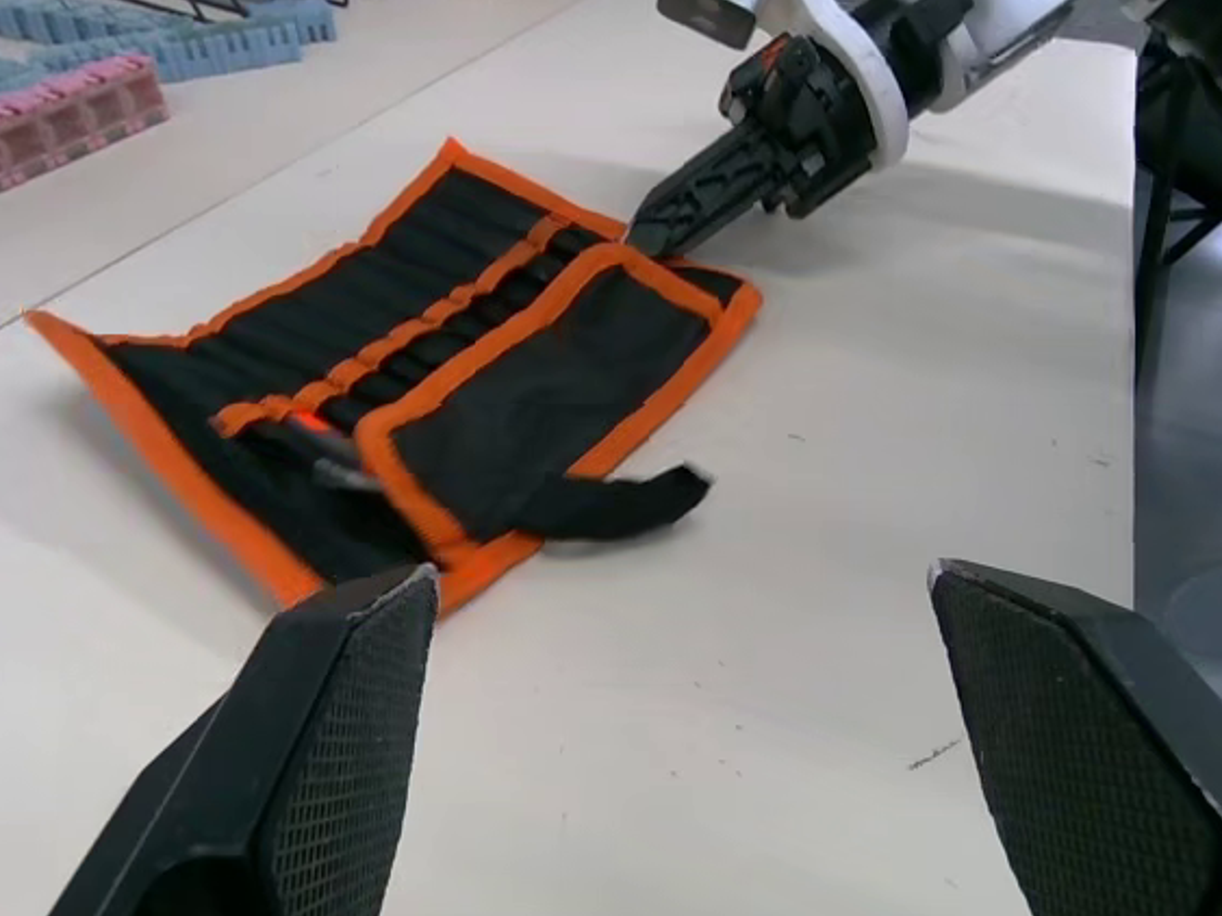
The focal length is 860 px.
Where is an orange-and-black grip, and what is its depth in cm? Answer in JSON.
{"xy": [491, 346], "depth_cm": 28.7}
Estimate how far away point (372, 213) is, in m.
0.360
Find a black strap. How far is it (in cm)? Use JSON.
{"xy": [567, 509], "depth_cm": 23.3}
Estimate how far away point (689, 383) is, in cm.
27.8
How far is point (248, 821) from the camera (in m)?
0.058
